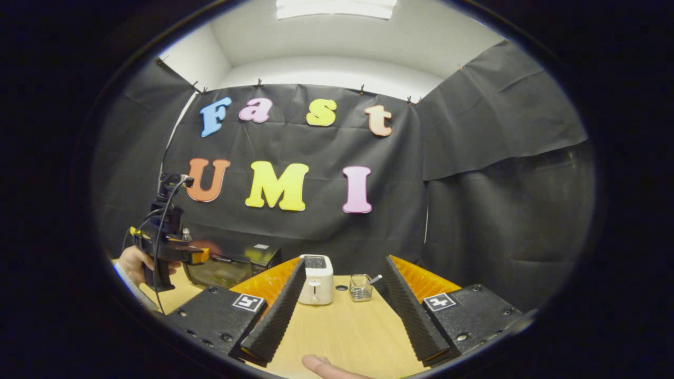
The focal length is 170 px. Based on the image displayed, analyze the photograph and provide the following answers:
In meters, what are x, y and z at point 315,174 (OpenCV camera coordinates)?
(-0.130, -0.120, 0.935)

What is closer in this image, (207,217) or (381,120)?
(207,217)

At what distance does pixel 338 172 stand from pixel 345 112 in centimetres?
48.2

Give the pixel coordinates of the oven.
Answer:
(232, 263)

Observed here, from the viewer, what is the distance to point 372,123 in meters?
1.01

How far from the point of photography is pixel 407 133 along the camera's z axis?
104.1 centimetres

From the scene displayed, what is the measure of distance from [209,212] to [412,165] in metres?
1.31

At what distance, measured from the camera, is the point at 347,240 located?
0.89 metres

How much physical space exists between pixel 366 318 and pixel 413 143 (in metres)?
1.14

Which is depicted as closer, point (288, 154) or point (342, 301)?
point (342, 301)

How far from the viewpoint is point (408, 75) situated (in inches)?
46.62

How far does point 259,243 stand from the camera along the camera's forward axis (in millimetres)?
821

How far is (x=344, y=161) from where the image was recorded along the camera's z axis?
0.97 m

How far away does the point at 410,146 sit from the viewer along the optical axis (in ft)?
3.38

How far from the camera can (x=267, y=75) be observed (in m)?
0.98

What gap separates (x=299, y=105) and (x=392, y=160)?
736 mm

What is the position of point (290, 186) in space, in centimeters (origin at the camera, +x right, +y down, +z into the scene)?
(-26.6, -4.6, 90.7)
